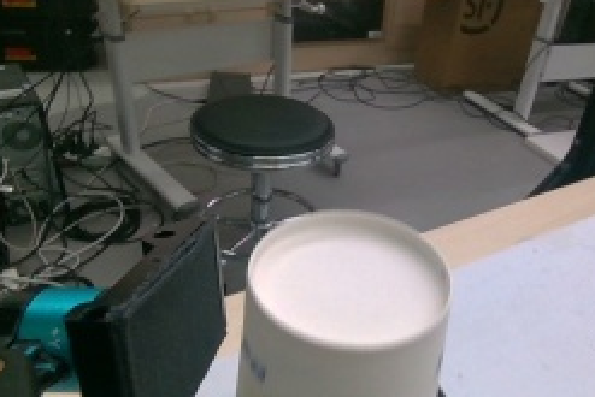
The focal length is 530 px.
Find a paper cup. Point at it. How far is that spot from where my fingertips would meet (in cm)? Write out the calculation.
Where the fingertips would meet: at (410, 277), depth ≈ 11.4 cm
Paper cup: at (350, 277), depth ≈ 13.4 cm
Forward = object depth - fingertip depth = 13.4 - 11.4 = 2.0 cm
Right of the fingertips ≈ -1.4 cm
Down from the fingertips ≈ 0.2 cm
Distance = √(forward² + right² + down²) = √(2.0² + (-1.4)² + 0.2²) = 2.4 cm
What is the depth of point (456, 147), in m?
2.12
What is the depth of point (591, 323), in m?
0.42
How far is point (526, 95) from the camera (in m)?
2.27
